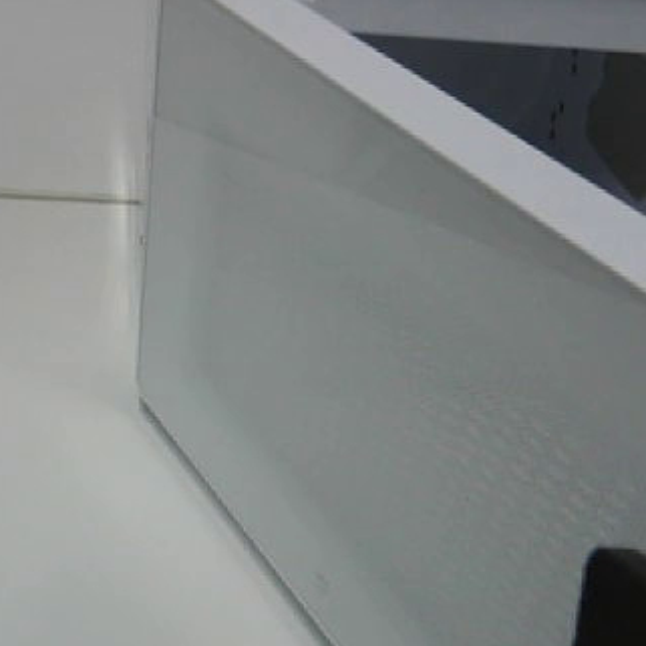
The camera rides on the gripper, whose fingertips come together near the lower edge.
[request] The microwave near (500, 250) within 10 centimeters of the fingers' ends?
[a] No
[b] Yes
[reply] a
